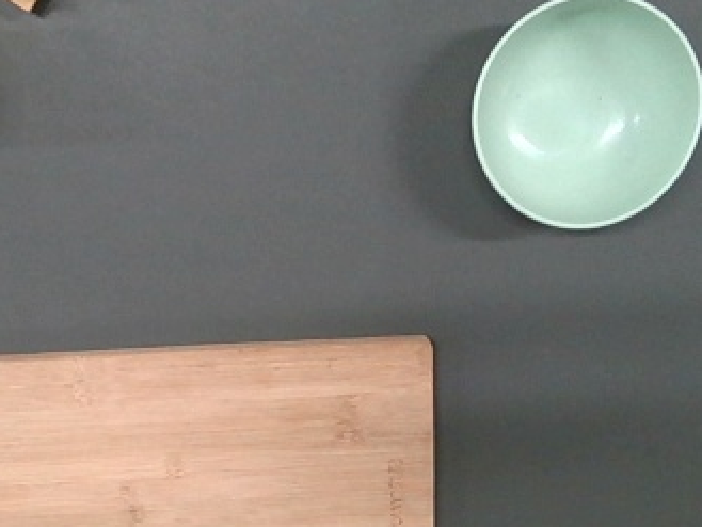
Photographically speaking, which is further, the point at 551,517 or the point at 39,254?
the point at 551,517

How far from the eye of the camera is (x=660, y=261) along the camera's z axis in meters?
0.58

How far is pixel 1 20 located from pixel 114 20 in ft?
0.23

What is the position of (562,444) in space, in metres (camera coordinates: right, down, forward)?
(0.149, 0.129, 0.594)

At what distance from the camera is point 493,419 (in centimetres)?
58.7

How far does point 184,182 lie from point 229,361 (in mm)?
123

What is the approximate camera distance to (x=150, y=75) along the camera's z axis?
1.727 ft

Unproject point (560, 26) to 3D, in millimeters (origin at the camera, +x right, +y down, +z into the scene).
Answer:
(123, -140, 512)

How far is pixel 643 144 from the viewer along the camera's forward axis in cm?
52.8

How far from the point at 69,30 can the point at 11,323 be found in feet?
0.65

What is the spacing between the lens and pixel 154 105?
530 millimetres

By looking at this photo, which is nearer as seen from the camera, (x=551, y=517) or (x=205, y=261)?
(x=205, y=261)

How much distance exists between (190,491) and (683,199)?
38.7cm

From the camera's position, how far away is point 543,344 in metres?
0.58

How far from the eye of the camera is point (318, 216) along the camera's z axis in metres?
0.55

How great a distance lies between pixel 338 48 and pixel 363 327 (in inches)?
7.23

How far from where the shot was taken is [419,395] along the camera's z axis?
1.851ft

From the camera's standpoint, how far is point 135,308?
0.55 m

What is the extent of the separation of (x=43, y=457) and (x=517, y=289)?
1.136 ft

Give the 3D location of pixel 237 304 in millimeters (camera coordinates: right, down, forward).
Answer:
(-77, 28, 557)

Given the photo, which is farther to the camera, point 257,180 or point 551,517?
point 551,517
